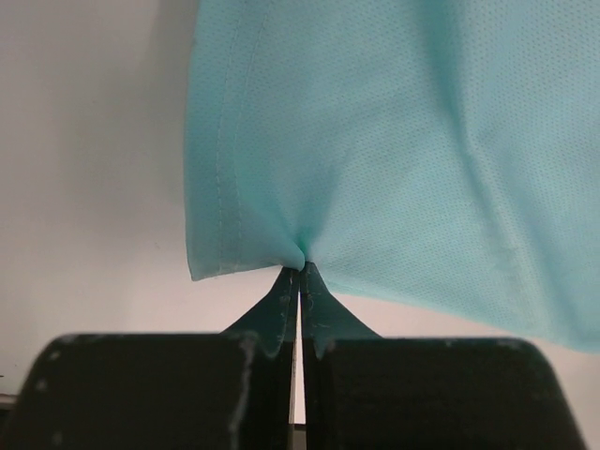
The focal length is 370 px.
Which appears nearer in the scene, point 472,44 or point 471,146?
point 472,44

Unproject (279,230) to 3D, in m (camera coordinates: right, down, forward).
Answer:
(-0.009, 0.001, 0.139)

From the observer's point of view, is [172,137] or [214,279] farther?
[214,279]

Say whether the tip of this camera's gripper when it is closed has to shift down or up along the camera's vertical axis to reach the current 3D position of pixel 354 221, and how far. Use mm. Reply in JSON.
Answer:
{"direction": "up", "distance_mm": 20}

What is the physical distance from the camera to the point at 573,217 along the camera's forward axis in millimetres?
145

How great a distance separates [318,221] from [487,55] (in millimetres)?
76

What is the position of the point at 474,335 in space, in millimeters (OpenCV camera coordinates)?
(88, 55, 188)

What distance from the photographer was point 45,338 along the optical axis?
17.1 cm

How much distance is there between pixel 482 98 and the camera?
114 millimetres

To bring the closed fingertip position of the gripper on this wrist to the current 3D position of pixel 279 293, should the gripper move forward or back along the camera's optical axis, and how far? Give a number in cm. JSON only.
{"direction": "back", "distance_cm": 4.3}

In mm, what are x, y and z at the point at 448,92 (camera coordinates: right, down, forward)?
(45, -42, 113)

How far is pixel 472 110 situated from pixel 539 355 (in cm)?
10.0

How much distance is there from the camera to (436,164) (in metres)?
0.129

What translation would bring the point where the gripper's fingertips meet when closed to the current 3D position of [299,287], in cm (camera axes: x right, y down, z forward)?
(0.1, 0.1, -3.5)

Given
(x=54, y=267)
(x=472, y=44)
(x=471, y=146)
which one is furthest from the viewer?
(x=54, y=267)

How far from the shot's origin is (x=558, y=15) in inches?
4.07

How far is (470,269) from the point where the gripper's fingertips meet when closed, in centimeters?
7.4

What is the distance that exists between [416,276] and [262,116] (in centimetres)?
9.2

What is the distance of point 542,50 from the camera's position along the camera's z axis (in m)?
0.109

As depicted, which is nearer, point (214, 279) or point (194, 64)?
point (194, 64)

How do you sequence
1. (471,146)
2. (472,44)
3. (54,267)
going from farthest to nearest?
(54,267) → (471,146) → (472,44)

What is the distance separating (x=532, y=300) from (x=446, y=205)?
0.235 feet

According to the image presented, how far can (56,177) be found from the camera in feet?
0.404

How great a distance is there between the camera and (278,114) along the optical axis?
0.116 meters

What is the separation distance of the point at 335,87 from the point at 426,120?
0.033 metres

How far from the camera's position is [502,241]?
0.482 feet

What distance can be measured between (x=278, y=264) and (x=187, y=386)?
115 mm
